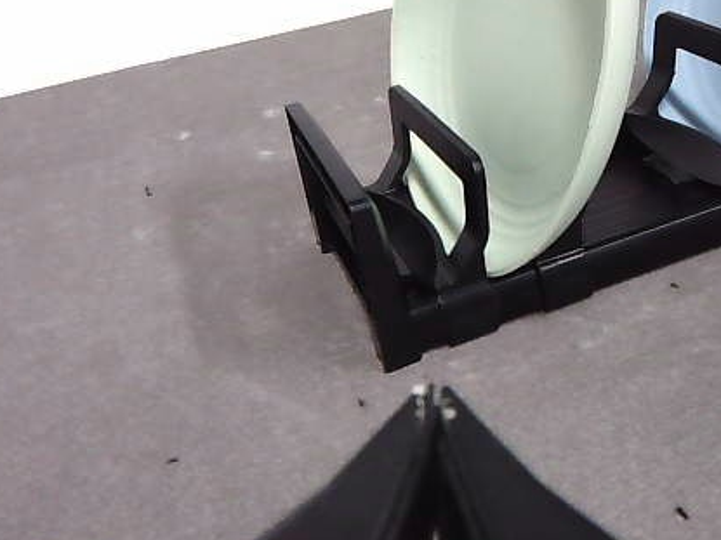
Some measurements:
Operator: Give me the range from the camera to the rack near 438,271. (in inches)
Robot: Approximately 13.1 in
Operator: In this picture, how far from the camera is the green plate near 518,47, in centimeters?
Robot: Approximately 34.3 cm
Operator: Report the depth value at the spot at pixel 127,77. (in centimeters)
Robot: Approximately 71.3 cm
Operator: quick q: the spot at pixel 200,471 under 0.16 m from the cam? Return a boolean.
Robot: False
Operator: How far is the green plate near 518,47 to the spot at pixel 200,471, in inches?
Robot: Approximately 8.6 in
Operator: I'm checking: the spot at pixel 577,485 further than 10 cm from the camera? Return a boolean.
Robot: True
